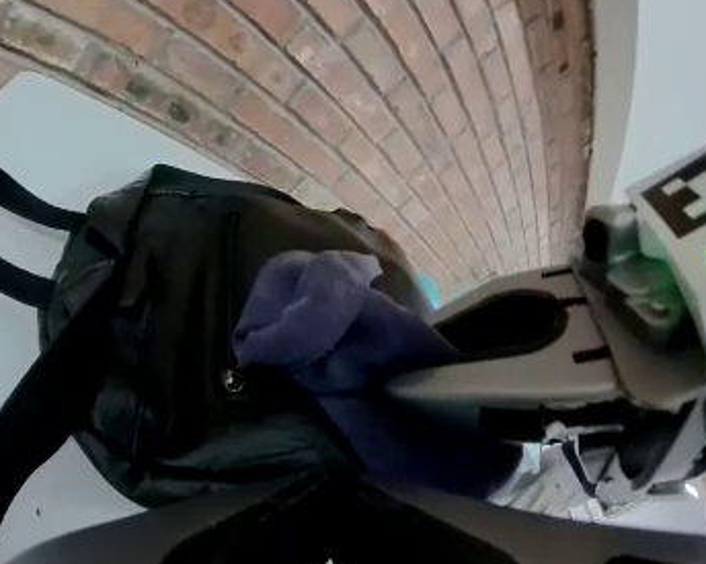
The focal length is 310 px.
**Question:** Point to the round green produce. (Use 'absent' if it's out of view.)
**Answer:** absent

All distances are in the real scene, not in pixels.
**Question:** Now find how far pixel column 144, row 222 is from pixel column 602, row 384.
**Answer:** around 26.7 cm

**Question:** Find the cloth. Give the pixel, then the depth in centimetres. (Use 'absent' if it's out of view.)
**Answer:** column 327, row 329, 12.7 cm

